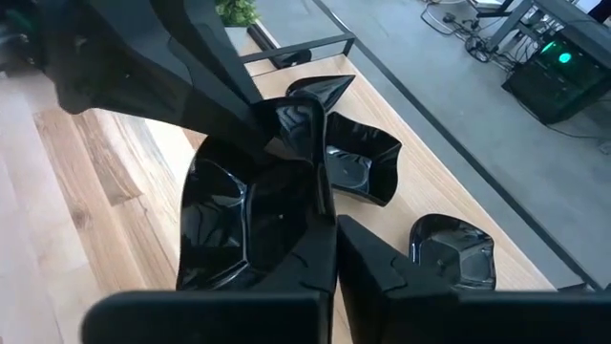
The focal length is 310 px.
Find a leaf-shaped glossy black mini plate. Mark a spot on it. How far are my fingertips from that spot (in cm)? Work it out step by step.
Where the fingertips would meet: at (336, 227), depth ≈ 10.9 cm
Leaf-shaped glossy black mini plate: at (451, 245), depth ≈ 30.0 cm
Ahead = object depth - fingertip depth = 30.0 - 10.9 = 19.1 cm
Right of the fingertips ≈ 13.0 cm
Down from the fingertips ≈ 5.0 cm
Total distance = sqrt(ahead^2 + right^2 + down^2) = sqrt(19.1^2 + 13.0^2 + 5.0^2) = 23.6 cm
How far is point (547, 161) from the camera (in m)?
2.107
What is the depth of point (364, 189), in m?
0.301
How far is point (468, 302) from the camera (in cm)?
3.6
